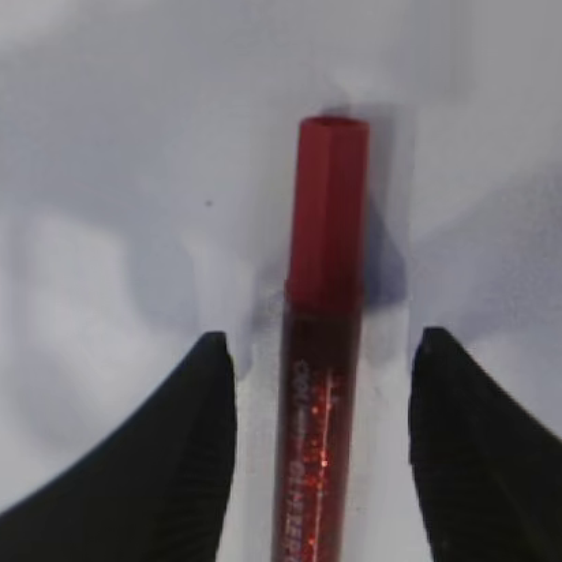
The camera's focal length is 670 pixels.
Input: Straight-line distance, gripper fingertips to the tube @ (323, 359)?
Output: 0.7 cm
